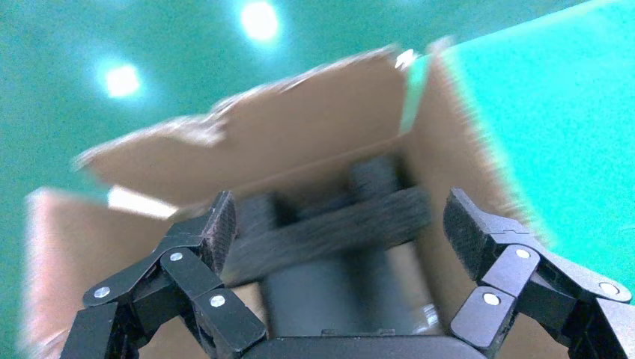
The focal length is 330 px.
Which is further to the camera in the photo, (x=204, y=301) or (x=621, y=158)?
(x=621, y=158)

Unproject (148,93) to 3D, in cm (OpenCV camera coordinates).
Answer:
(-23.3, -12.4, 44.5)

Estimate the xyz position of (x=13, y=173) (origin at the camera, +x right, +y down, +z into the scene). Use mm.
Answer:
(-417, -14, 442)

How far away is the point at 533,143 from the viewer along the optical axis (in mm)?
374

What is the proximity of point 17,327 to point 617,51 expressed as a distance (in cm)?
80.0

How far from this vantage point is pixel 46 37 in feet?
1.588

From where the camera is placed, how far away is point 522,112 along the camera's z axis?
0.383 m

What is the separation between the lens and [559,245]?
348mm

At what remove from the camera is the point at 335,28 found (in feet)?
1.426

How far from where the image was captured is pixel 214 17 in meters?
0.460

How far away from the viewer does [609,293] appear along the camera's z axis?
0.089 metres

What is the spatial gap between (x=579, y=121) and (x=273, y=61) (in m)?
0.378

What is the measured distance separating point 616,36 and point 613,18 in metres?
0.025

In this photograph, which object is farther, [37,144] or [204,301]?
[37,144]

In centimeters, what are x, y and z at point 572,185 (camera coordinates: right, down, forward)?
(28.3, 0.3, 36.0)

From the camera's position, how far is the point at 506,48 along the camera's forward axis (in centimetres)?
40.2

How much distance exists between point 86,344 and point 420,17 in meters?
0.472

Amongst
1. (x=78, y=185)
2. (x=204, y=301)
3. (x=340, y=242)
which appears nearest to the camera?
(x=204, y=301)

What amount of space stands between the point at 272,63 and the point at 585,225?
0.414 metres

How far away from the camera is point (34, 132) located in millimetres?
452

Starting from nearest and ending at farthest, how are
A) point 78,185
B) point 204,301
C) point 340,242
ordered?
point 204,301 < point 340,242 < point 78,185

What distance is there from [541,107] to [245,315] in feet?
1.410
